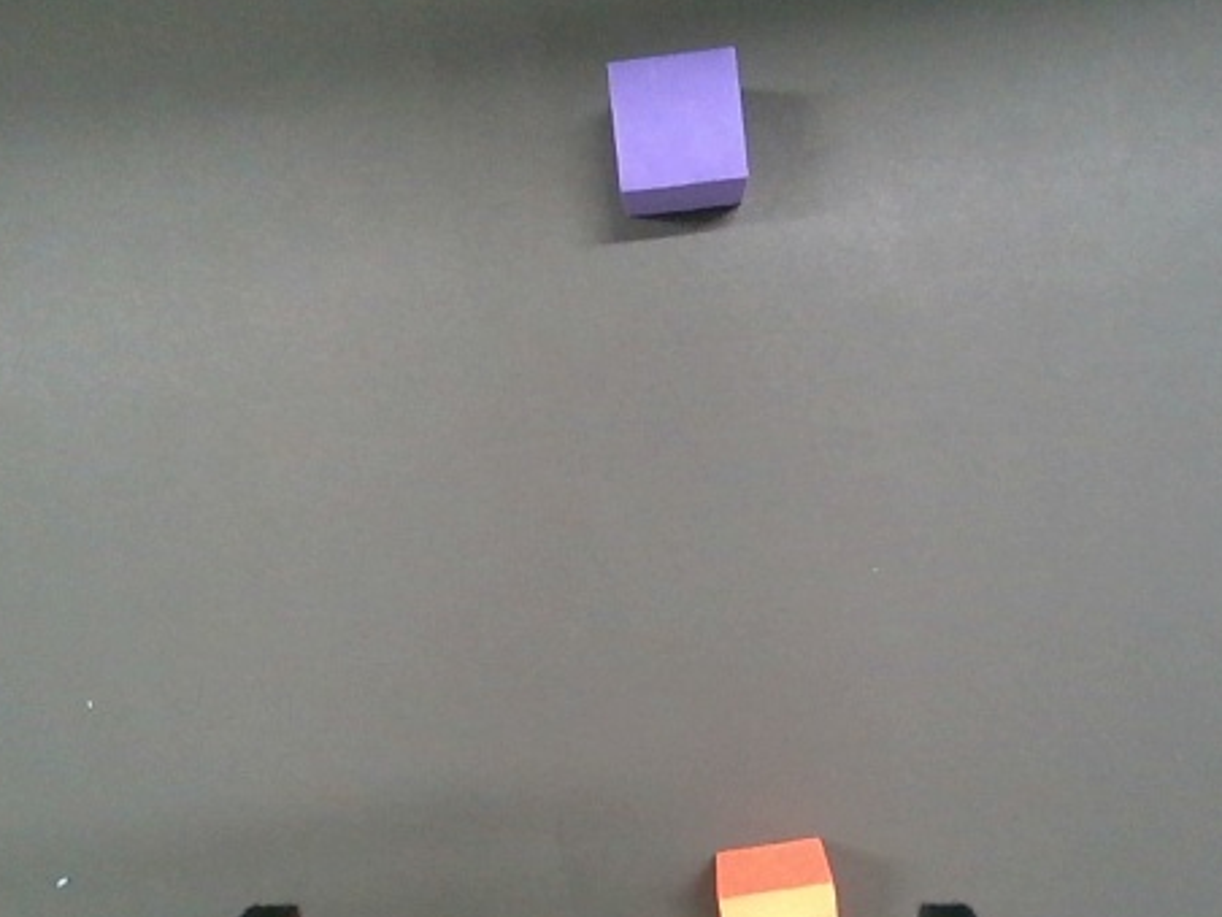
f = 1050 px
Query: What would you say the width of the purple block located at (671,101) is?
A: 13cm
B: 6cm
Result: B: 6cm
Query: what depth is the orange block located at (774,891) at
A: 55cm
B: 184cm
C: 337cm
D: 101cm
Result: A: 55cm
